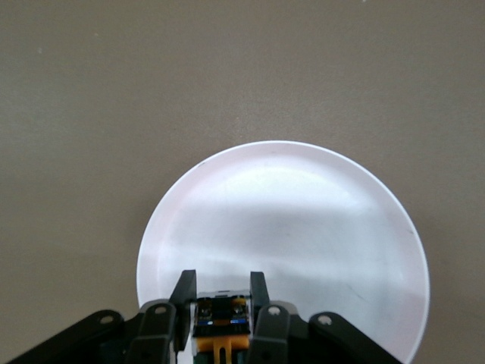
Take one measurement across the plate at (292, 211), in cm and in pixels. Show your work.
True size ~ 17.4 cm
Edges: (155, 209), (426, 268)
Size in the image = sqrt((426 - 155)**2 + (268 - 209)**2) = 277 px
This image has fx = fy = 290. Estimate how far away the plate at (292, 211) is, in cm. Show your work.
Depth = focal length * true size / size in the image = 290 * 17.4 / 277 = 18.2 cm
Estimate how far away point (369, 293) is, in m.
0.19
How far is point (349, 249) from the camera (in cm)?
19.3
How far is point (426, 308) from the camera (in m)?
0.18
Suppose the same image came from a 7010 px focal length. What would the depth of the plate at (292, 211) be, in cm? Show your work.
Depth = focal length * true size / size in the image = 7010 * 17.4 / 277 = 440.3 cm
